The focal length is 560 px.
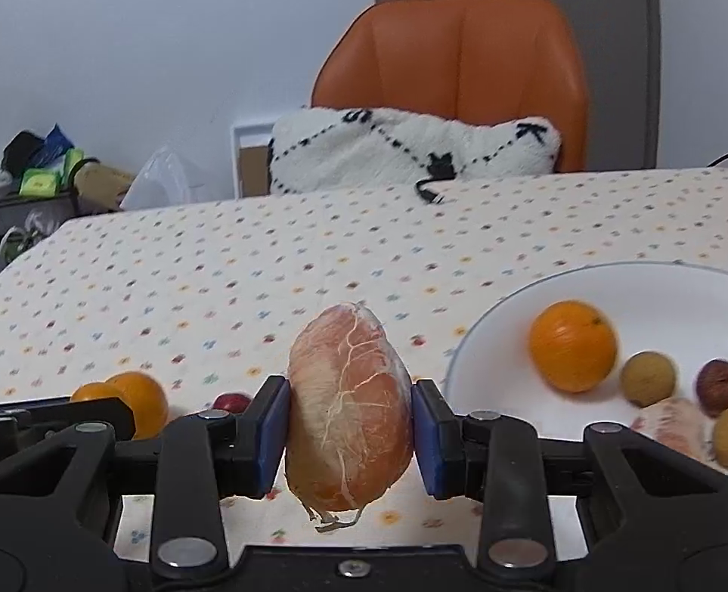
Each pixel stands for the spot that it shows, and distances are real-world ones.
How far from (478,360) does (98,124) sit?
1.878 meters

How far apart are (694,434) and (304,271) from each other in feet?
0.922

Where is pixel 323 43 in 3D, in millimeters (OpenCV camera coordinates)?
(-122, -756, 1575)

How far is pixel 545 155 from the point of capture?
763 mm

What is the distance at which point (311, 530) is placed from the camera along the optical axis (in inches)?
8.48

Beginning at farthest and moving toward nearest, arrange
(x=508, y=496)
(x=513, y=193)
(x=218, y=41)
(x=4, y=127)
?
(x=4, y=127)
(x=218, y=41)
(x=513, y=193)
(x=508, y=496)

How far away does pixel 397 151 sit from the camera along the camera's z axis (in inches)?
32.95

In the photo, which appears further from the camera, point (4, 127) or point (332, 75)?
point (4, 127)

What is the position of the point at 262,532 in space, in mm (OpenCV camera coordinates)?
(-41, 98, 215)

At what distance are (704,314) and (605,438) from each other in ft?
0.720

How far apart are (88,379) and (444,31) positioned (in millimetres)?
828

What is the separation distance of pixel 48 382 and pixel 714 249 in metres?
0.467

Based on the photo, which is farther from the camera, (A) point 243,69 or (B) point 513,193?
(A) point 243,69

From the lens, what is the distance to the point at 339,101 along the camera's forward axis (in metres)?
0.921

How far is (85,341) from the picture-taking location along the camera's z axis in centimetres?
34.9

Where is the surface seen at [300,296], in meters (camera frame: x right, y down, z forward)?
(-0.042, 0.000, 0.375)

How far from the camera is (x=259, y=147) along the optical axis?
65.46 inches

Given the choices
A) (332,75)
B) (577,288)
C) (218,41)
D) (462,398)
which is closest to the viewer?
(462,398)

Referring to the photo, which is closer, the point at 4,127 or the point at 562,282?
the point at 562,282

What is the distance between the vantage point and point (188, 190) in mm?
1595

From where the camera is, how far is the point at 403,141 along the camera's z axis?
839 mm

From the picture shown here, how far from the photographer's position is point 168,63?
1621mm

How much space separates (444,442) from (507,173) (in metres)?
0.723
